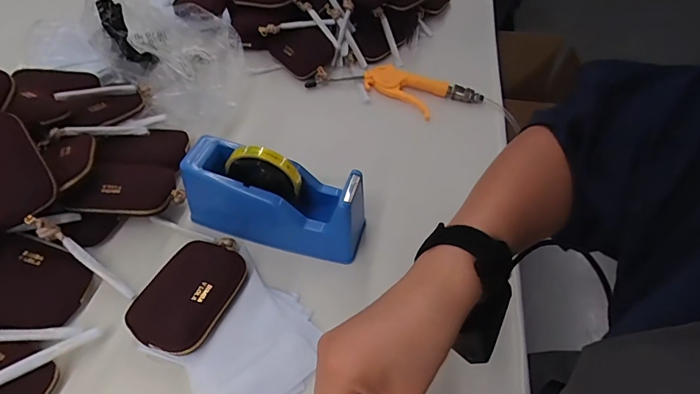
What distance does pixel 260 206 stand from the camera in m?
0.450

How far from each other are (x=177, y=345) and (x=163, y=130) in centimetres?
32.2

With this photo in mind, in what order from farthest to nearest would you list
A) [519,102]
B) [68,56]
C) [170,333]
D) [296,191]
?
[519,102]
[68,56]
[296,191]
[170,333]

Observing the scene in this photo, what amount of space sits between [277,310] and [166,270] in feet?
0.394

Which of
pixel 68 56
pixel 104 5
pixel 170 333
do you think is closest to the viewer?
pixel 170 333

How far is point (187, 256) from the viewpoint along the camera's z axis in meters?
0.439

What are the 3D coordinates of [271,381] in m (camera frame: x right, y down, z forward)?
(-0.073, 0.172, 0.389)

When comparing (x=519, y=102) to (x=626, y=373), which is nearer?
(x=626, y=373)

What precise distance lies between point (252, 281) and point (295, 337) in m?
0.078

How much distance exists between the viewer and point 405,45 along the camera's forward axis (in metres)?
0.755

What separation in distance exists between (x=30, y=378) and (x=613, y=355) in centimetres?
46.6

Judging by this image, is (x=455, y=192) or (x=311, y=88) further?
(x=311, y=88)

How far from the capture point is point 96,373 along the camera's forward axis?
392 mm

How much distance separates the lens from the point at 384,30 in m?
0.748

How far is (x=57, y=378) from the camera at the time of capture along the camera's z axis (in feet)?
1.262

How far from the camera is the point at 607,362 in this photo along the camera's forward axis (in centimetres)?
26.5

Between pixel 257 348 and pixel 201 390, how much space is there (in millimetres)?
60

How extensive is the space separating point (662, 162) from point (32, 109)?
0.644 metres

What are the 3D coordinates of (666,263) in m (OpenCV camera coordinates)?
(0.194, 0.041, 0.256)

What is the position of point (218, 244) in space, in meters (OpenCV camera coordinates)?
(-0.148, 0.053, 0.469)

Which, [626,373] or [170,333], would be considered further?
[170,333]

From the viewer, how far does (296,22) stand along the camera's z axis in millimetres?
706

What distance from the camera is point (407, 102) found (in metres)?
0.673
